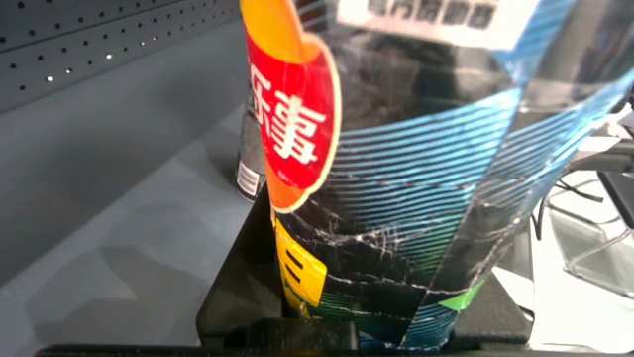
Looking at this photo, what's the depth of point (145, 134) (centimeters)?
33.7
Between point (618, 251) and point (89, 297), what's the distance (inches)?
68.9
